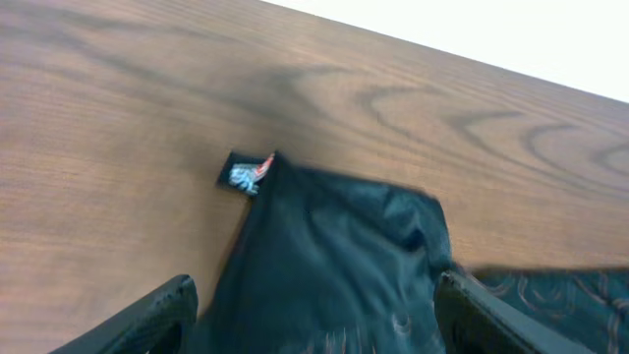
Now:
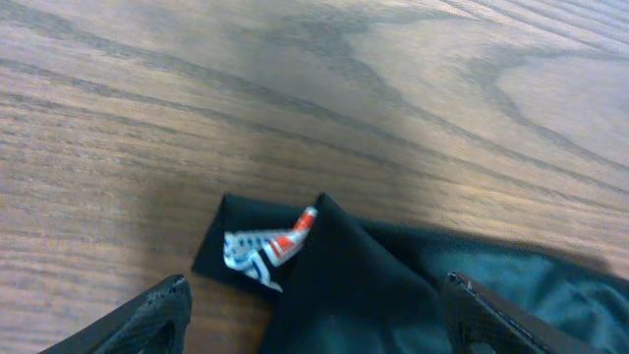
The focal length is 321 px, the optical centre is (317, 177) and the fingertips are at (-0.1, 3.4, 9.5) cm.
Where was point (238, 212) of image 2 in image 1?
[237, 158]
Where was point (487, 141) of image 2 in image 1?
[365, 133]
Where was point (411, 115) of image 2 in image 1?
[324, 119]
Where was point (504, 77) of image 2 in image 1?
[375, 101]
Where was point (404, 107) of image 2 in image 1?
[320, 115]
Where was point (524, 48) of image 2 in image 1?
[387, 87]
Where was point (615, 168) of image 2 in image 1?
[434, 148]
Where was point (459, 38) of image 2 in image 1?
[351, 82]
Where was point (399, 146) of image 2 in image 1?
[318, 133]
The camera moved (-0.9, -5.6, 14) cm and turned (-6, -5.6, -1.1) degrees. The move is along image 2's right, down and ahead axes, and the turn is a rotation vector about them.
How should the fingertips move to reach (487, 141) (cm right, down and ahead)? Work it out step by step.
Same point in image 1: (365, 133)
Lens distortion: small
Without the rotation = (365, 133) rotated by (6, 5.6, 1.1) degrees = (400, 98)
Parallax in x = 400 - 487 = -87 px
Pixels from centre = 400 - 317 = 83 px
Depth = (focal length * move right - pixels from centre * move ahead) / parallax = (321 * (-0.9) - 83 * 14) / (-87) = (-288.9 - 1162) / (-87) = -1450.9 / (-87) = 16.7 cm
Right of the camera ≈ 9.0 cm
Down from the camera ≈ -1.9 cm
Offset = (right, down, depth) - fingertips = (9.0, -1.9, 16.7) - (-0.1, 3.4, 9.5) = (9.1, -5.3, 7.2) cm
Is that point where the fingertips would close? no
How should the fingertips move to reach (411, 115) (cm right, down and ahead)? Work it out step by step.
Same point in image 1: (324, 119)
Lens distortion: small
Without the rotation = (324, 119) rotated by (6, 5.6, 1.1) degrees = (358, 83)
Parallax in x = 358 - 411 = -53 px
Pixels from centre = 358 - 317 = 41 px
Depth = (focal length * move right - pixels from centre * move ahead) / parallax = (321 * (-0.9) - 41 * 14) / (-53) = (-288.9 - 574) / (-53) = -862.9 / (-53) = 16.3 cm
Right of the camera = (x - centre x) * depth / focal length = (411 - 317) * 16.3 / 321 = 4.8 cm
Down from the camera = (y - centre y) * depth / focal length = (115 - 177) * 16.3 / 321 = -3.1 cm
Offset = (right, down, depth) - fingertips = (4.8, -3.1, 16.3) - (-0.1, 3.4, 9.5) = (4.9, -6.5, 6.8) cm
Is that point where the fingertips would close? no
